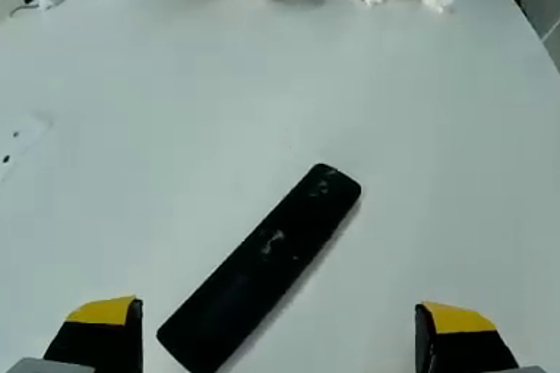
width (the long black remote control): 3.8 cm
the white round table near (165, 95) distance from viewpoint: 27.2 cm
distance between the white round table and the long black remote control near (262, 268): 18.8 cm
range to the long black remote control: 16.1 cm
